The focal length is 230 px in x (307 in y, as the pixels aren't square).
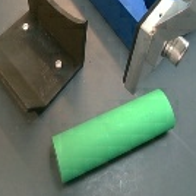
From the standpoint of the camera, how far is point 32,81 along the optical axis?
315 millimetres

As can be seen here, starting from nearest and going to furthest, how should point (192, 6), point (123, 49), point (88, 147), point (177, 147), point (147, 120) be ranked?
point (192, 6), point (88, 147), point (147, 120), point (177, 147), point (123, 49)

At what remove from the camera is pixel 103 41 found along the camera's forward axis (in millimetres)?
364

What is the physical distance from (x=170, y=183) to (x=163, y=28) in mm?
225

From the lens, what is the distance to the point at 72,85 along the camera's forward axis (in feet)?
1.077

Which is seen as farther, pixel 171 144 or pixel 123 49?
pixel 123 49

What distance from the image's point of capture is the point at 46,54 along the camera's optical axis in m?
0.334

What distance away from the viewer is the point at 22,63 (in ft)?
1.059

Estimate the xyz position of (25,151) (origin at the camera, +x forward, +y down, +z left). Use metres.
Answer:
(0.286, 0.051, 0.091)

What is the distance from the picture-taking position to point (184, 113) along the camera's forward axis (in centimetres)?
33.4

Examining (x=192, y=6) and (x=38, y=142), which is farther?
(x=38, y=142)

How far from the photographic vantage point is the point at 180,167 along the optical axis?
306mm

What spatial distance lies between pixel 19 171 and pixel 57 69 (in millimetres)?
117

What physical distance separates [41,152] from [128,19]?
18.5 cm

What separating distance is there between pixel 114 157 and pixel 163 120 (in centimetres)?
6.9

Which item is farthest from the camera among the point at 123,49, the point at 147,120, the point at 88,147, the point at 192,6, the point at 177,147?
the point at 123,49

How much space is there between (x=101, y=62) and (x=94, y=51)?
0.058 feet

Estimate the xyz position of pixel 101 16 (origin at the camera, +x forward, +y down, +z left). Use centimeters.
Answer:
(38.3, -10.3, -0.6)

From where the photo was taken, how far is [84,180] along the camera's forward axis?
0.284 m

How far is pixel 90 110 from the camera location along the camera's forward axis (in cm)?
31.8

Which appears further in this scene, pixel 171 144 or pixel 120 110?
pixel 171 144

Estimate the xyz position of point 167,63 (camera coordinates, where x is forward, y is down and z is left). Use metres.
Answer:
(0.363, -0.040, -0.105)

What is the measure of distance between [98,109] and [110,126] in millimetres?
45
